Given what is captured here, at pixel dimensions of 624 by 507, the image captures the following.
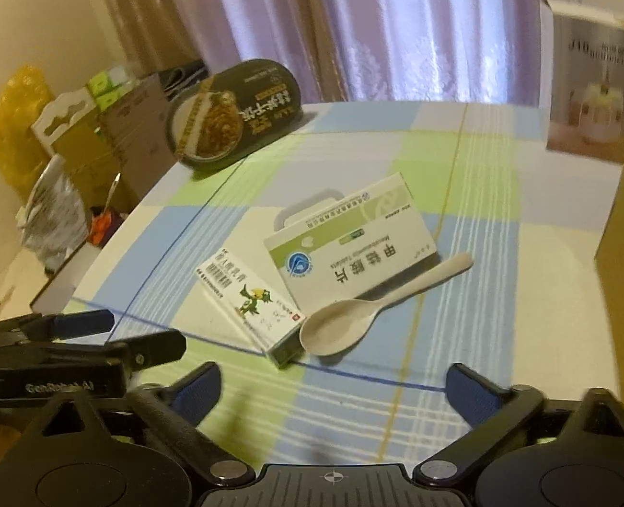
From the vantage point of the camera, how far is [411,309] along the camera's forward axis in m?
0.26

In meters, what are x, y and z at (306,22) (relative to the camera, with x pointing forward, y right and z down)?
(1.166, -0.034, -0.883)

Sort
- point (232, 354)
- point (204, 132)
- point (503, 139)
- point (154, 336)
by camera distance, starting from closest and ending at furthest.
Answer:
1. point (154, 336)
2. point (232, 354)
3. point (503, 139)
4. point (204, 132)

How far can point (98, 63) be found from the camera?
55.87 inches

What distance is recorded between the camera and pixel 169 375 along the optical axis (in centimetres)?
27.6

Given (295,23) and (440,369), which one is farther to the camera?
(295,23)

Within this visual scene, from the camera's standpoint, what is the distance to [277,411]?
23.3 centimetres

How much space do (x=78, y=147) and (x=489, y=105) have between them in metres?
1.14

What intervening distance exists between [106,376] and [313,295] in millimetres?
162

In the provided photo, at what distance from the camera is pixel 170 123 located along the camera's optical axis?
1.455 ft

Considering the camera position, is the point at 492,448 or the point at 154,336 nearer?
the point at 492,448

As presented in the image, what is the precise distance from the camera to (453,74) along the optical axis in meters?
1.18

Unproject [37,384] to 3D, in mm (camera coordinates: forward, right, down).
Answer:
(117, -124, 54)

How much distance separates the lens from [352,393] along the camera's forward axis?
0.753 feet

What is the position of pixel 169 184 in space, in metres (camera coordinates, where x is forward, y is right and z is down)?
(0.517, -0.220, -0.108)

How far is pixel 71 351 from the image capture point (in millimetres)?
142

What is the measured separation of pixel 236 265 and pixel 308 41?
4.066 feet

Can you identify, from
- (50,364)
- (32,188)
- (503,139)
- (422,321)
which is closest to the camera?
(50,364)

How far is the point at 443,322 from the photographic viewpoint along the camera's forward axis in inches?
9.81

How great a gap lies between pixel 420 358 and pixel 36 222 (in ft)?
3.71

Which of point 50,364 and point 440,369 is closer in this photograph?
point 50,364

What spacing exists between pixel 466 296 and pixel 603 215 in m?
0.19
